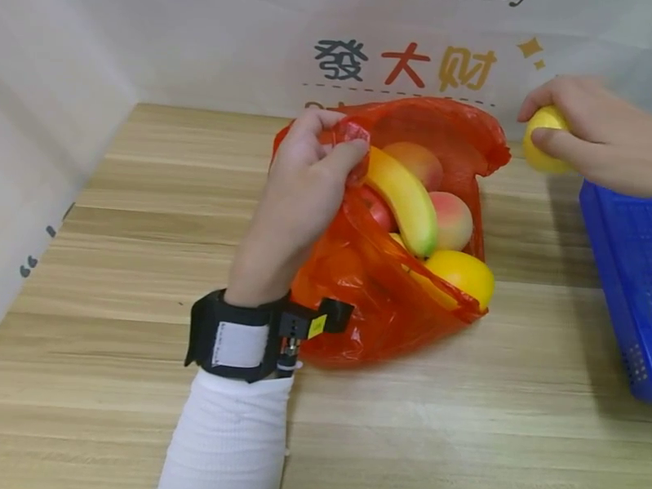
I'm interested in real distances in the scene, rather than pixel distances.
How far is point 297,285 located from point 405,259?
0.333 feet

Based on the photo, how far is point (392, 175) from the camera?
1.325ft

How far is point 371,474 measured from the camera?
36.1 centimetres

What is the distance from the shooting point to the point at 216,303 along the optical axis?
0.924 ft

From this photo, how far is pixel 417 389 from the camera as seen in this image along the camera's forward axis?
39.4 centimetres

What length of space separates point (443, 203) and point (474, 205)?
0.288ft

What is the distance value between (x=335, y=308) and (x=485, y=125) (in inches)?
8.71

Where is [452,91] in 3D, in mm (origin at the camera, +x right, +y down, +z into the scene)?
(153, -209, 494)

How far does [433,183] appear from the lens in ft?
1.534

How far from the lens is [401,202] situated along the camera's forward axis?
393mm

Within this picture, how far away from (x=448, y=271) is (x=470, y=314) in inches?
1.91

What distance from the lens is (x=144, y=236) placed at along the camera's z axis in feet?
1.710

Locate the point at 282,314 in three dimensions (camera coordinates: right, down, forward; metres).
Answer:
(-0.028, 0.052, 0.293)

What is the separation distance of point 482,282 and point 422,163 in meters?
0.160

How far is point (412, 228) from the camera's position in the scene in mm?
381

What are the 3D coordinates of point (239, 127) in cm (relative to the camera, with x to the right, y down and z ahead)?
(-11.3, -17.6, 60.5)

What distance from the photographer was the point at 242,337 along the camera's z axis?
276 mm
